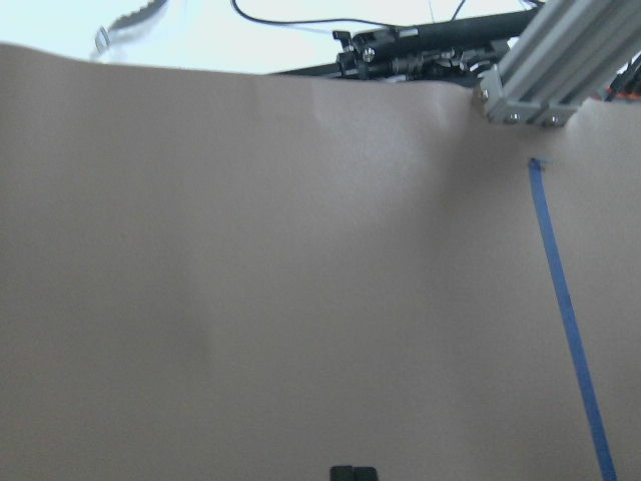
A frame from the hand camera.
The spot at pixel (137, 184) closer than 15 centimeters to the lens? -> no
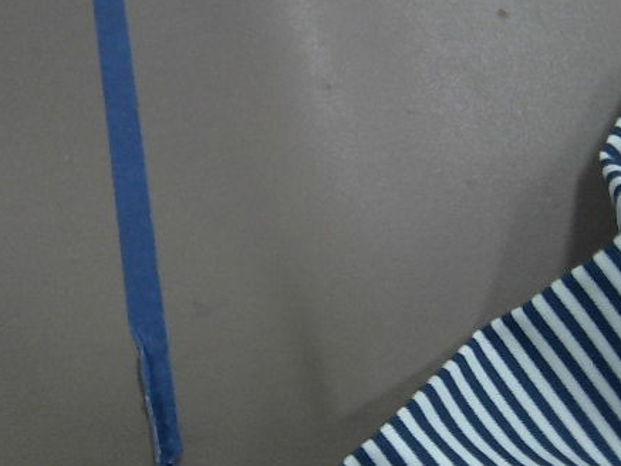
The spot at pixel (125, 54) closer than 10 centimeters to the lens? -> no
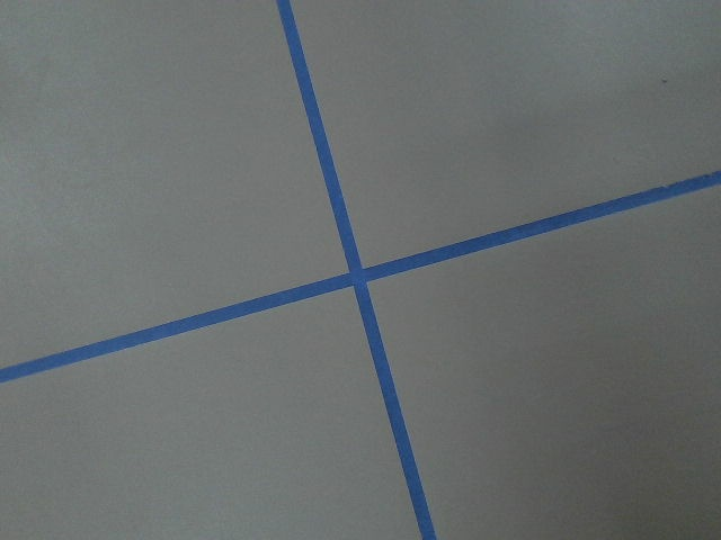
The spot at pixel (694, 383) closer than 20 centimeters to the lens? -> no
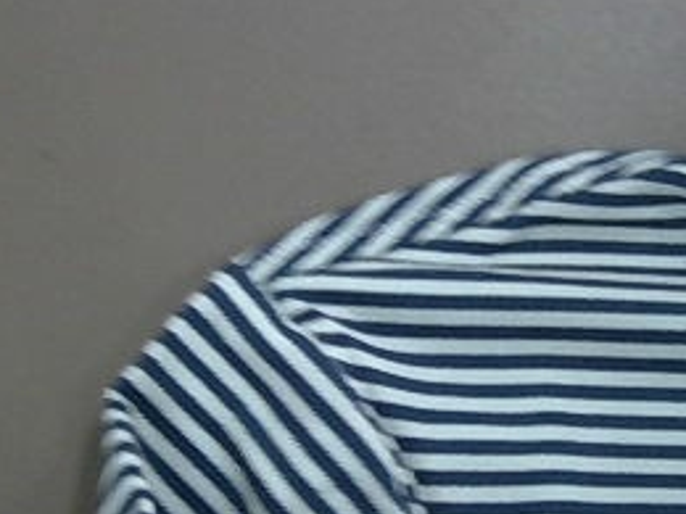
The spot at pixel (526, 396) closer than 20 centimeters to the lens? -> no
